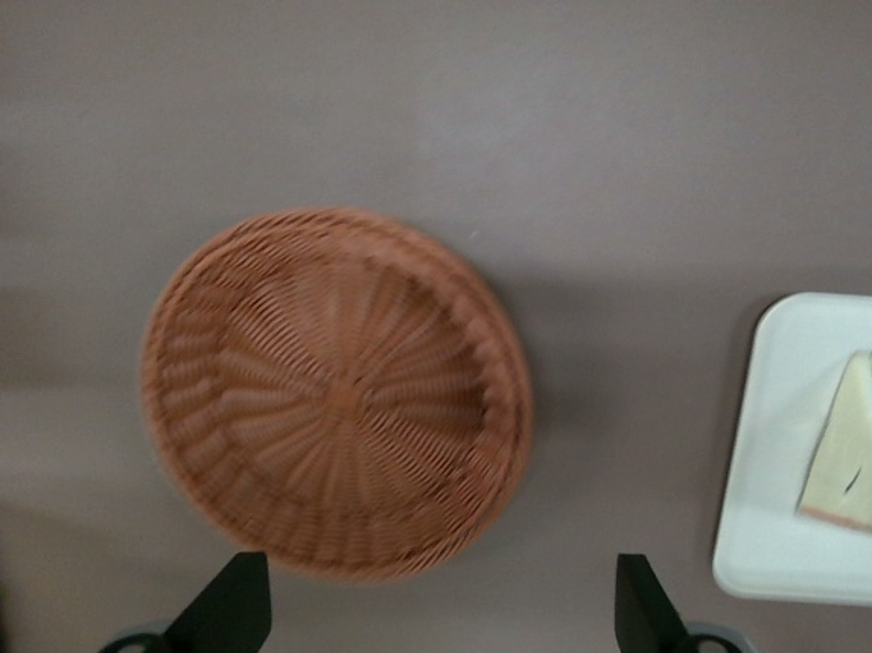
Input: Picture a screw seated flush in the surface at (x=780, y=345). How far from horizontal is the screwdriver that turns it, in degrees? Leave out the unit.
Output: 87
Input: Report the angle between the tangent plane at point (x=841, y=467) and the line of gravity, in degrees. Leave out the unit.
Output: 88
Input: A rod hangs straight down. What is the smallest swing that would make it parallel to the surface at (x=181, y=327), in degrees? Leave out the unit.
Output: 29
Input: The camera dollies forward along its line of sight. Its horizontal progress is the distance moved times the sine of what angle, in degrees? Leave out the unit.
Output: 15
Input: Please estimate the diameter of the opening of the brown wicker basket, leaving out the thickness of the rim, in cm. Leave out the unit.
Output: 27.4
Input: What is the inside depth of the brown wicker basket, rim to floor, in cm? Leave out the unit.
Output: 4.7
